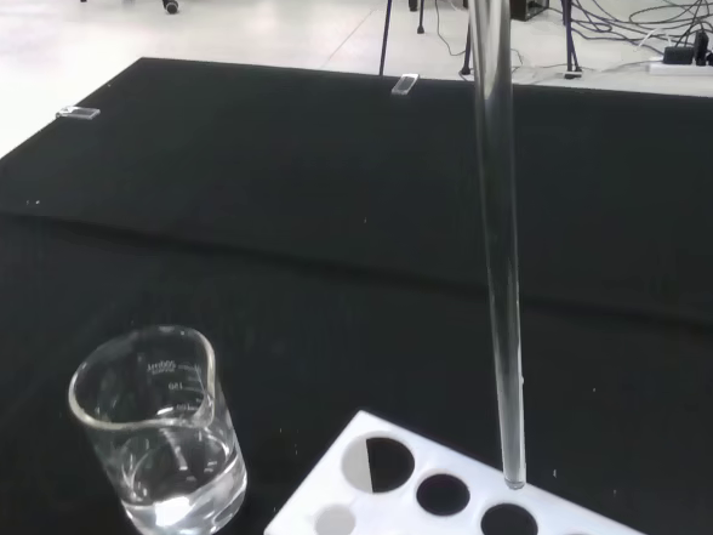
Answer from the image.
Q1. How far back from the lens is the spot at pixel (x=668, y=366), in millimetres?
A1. about 462 mm

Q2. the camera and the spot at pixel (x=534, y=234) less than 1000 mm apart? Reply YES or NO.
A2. YES

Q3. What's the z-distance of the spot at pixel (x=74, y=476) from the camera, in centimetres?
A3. about 43.6 cm

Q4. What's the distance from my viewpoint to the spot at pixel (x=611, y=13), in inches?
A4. about 115.7 in

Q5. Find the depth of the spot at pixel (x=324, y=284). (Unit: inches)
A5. about 21.8 in

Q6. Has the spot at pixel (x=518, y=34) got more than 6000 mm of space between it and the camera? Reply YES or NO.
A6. NO

